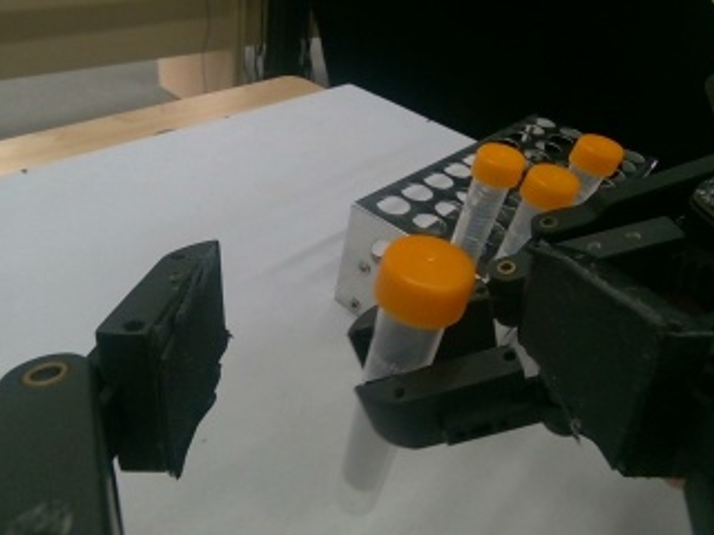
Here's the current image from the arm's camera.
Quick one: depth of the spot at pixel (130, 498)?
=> Looks like 198 millimeters.
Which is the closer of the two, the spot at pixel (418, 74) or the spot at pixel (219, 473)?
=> Going with the spot at pixel (219, 473).
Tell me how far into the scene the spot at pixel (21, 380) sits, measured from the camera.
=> Around 62 millimeters.
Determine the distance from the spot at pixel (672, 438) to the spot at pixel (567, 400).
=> They're about 25 millimeters apart.
